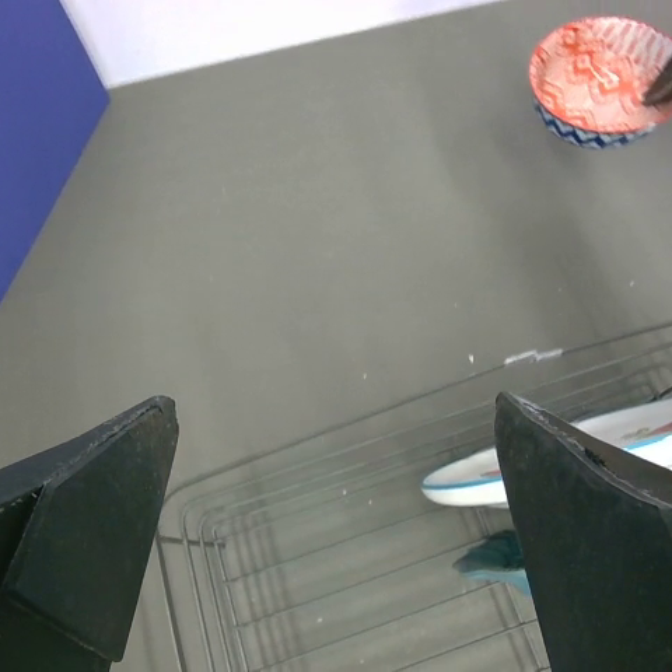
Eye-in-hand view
1. What distance along the pointing axis separates the jaws from the small red-patterned bowl at (594, 69), in centimetres? Roughly is fine. Leave out the unit.
38
2. how far left-right is the small red-patterned bowl at (594, 69) relative to the hand
[centimetres] Roughly is fine. Leave out the unit. Use signs: + is left.
-22
